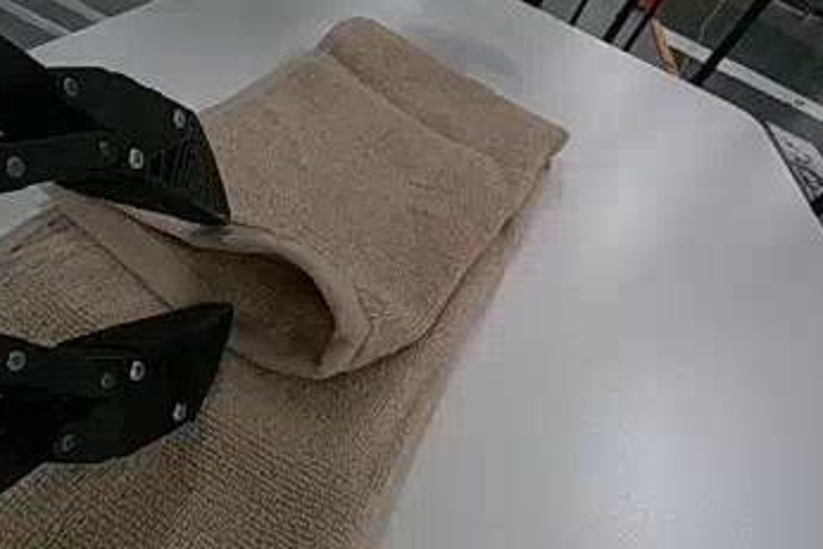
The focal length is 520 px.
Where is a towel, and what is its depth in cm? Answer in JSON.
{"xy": [279, 474], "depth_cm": 16.4}
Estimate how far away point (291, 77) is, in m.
0.315
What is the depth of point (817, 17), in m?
5.885
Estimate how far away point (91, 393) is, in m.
0.121
